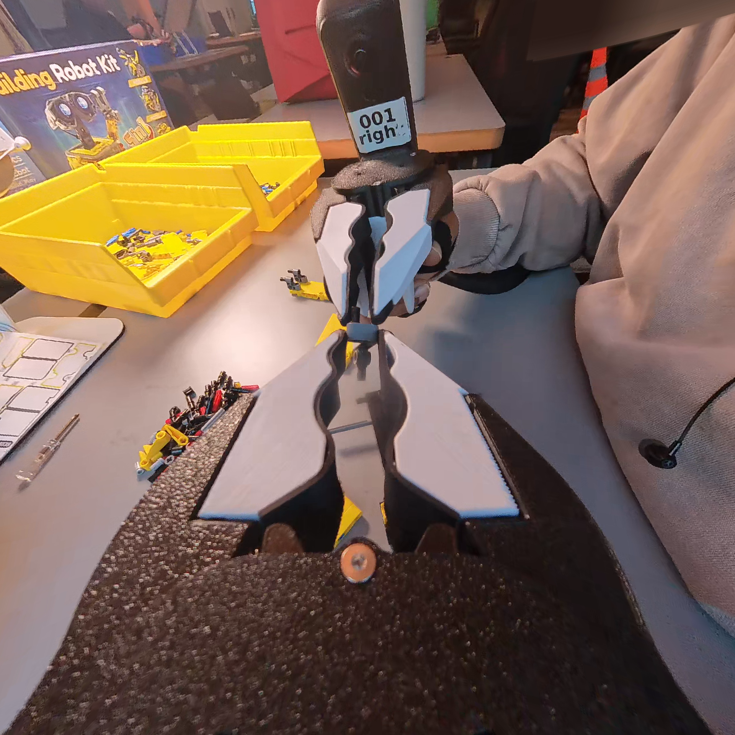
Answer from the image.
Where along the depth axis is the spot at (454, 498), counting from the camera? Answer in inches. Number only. 2.6
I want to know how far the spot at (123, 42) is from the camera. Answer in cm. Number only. 49.3
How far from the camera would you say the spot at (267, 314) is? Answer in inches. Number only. 14.4
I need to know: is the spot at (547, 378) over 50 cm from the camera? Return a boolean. False
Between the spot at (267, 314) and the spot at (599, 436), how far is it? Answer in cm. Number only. 34.0
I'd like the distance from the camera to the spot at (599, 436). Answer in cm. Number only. 23.0
